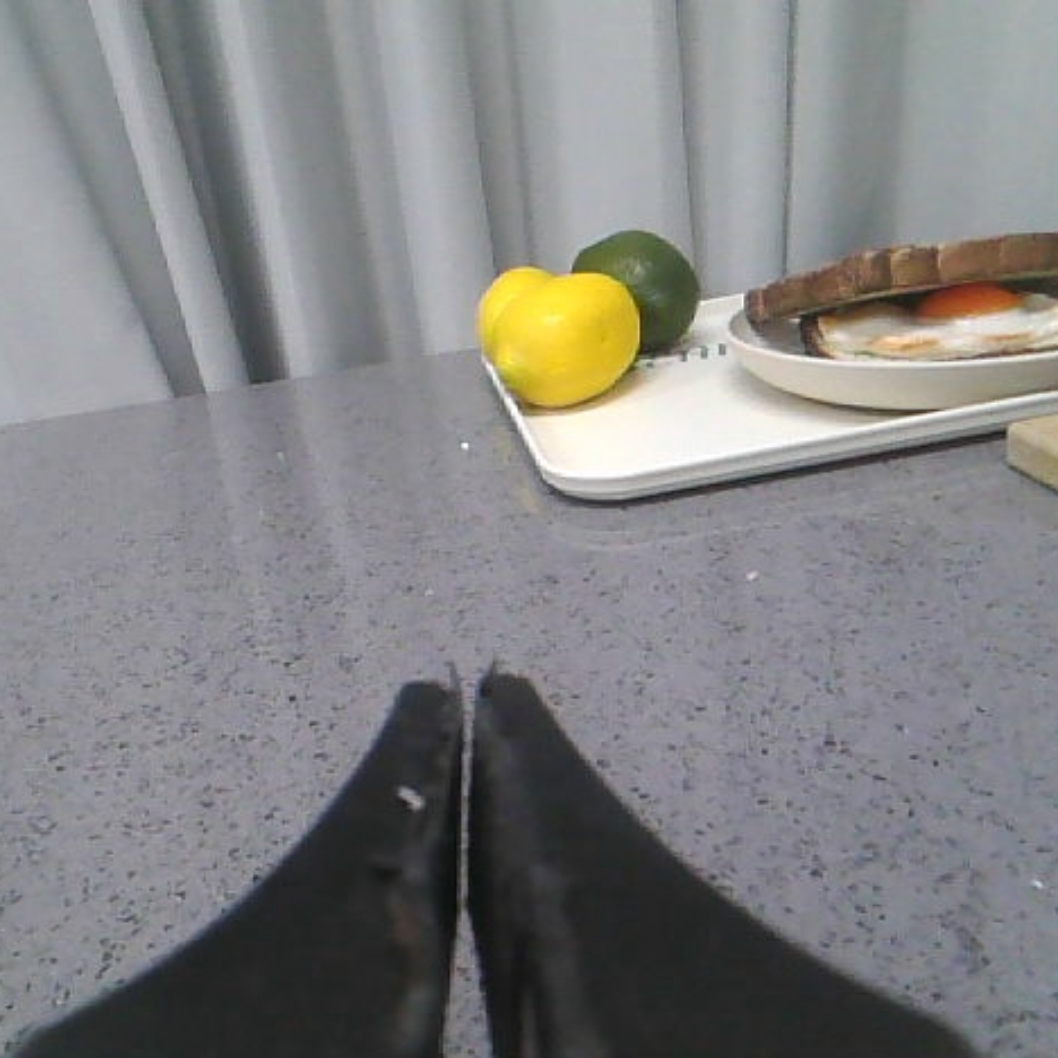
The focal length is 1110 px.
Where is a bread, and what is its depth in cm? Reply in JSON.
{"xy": [876, 272], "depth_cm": 47.0}
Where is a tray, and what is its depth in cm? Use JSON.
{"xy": [690, 419], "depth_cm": 51.0}
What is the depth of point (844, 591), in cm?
33.6
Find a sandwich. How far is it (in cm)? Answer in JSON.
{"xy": [982, 295], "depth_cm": 49.4}
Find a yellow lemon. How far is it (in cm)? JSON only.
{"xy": [564, 337], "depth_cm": 52.5}
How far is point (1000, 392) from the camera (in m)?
0.436
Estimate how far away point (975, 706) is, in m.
0.272
